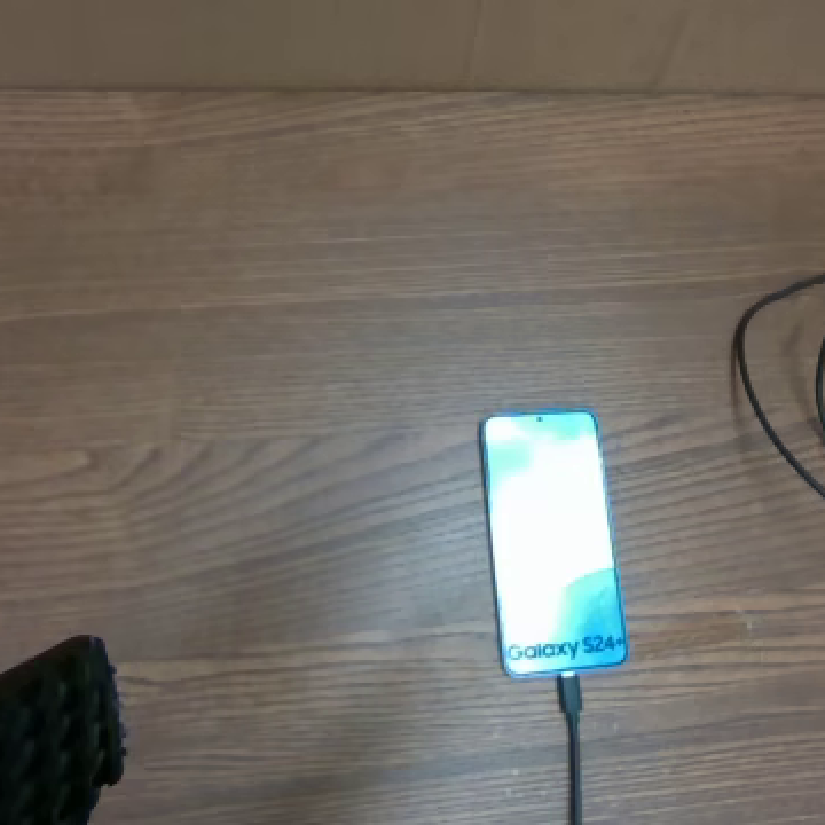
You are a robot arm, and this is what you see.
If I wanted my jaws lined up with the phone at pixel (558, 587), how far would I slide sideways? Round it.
right 0.05 m
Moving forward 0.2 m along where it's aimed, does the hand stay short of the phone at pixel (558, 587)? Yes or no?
yes
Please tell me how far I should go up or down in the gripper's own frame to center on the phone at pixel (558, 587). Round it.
down 0.22 m
